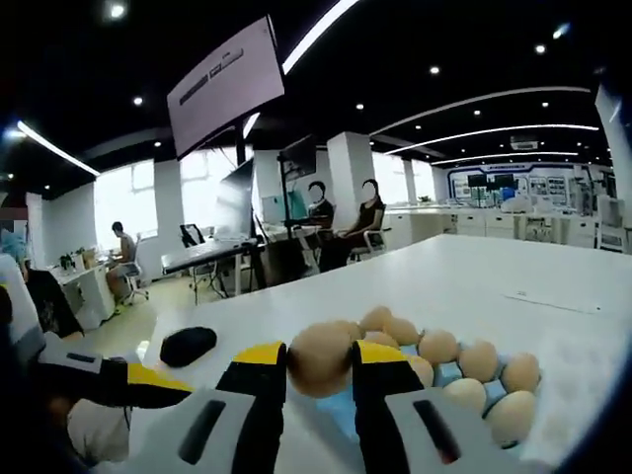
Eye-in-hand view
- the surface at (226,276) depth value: 7.2 ft
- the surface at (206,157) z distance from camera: 12.9 ft
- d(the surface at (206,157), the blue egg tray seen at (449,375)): 16.8 ft
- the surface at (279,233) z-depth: 6.6 ft
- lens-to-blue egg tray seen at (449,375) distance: 0.4 ft
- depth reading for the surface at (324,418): 0.5 ft
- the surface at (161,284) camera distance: 10.6 ft
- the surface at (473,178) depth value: 14.2 ft
